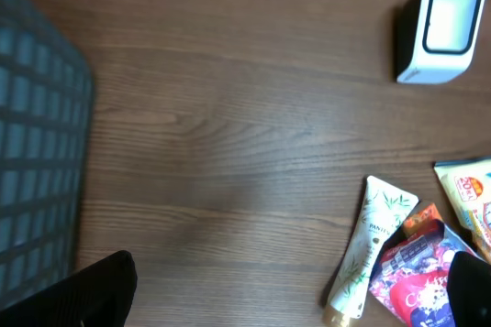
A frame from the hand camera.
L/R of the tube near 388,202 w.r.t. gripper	right
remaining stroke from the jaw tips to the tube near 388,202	27.6 cm
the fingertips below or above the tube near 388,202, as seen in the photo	below
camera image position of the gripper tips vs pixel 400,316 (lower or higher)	higher
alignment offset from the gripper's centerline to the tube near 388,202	right by 14.1 cm / down by 15.9 cm
